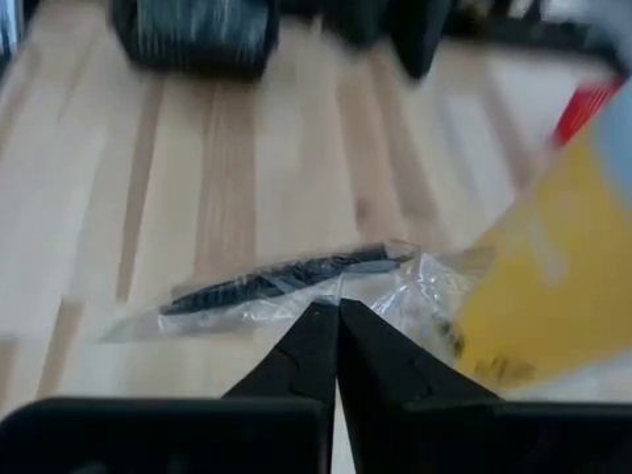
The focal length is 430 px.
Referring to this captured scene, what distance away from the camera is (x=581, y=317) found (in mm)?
207

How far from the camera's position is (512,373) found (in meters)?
0.265

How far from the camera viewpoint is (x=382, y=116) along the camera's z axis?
46.0 cm

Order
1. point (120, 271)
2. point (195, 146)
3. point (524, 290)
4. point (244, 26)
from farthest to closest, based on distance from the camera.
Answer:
point (244, 26), point (195, 146), point (120, 271), point (524, 290)

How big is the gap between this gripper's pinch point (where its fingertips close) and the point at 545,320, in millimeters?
162

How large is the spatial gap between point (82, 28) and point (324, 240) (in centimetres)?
34.6

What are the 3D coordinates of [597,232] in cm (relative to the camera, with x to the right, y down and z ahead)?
(11.7, -0.2, 18.3)

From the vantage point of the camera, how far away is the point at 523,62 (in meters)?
0.580

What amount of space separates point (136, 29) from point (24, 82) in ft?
0.383

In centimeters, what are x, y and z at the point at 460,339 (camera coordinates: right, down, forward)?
(9.4, 6.7, 28.4)

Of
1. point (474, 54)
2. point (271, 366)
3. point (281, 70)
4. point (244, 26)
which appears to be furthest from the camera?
point (474, 54)

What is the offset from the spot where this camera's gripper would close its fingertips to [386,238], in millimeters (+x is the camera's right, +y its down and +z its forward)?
(55, -17, 262)

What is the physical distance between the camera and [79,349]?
0.269 m

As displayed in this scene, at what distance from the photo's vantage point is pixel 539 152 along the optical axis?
19.01 inches

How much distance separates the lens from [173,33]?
38.4 centimetres

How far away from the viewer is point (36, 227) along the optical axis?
30.7 centimetres

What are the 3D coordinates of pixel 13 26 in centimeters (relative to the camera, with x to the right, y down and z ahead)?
(-29.5, -20.5, 40.0)

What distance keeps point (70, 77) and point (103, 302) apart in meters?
0.242

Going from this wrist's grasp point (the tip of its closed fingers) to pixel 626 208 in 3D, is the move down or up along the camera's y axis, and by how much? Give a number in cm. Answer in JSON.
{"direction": "up", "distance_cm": 3.0}

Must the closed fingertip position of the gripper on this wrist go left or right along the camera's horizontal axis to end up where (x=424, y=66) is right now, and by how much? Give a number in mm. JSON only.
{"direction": "right", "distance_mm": 45}

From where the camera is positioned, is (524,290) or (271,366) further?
(524,290)

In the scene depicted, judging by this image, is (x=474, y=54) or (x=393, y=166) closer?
(x=393, y=166)

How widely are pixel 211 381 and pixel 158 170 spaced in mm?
185

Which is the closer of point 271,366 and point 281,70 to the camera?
point 271,366

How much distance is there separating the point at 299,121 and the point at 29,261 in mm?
266

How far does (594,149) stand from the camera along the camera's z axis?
187mm

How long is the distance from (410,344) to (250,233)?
0.278 m
